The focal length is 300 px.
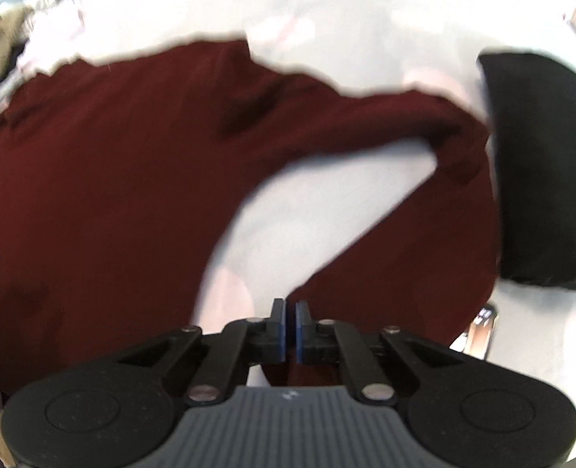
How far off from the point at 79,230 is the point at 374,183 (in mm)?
239

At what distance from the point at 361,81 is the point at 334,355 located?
0.247 m

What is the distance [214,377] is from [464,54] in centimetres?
39.8

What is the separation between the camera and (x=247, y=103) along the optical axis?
214 mm

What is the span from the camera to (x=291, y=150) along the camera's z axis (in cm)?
21.1

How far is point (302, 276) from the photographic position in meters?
0.192

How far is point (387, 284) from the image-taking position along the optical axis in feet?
0.528

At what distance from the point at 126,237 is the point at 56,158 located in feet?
0.470

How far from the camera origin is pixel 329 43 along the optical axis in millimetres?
269

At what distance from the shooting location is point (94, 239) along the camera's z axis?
19.9 cm

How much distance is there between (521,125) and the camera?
0.167m

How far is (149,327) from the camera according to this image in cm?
17.9

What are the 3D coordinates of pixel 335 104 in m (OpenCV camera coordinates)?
(0.037, -0.103, 0.218)

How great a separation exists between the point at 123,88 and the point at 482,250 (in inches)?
13.97

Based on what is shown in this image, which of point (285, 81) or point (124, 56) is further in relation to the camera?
point (124, 56)

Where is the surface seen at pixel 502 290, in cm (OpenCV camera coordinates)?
(16.1, 4.2, 17.7)

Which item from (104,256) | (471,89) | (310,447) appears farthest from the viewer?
(471,89)

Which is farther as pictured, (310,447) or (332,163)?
(332,163)

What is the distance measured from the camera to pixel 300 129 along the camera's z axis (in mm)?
212

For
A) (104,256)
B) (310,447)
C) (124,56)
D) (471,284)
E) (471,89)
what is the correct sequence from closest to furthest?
(310,447) → (471,284) → (104,256) → (471,89) → (124,56)

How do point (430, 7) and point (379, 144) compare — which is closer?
point (379, 144)

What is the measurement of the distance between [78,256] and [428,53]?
1.315 ft

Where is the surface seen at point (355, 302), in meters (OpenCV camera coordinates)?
(0.038, 0.038, 0.159)
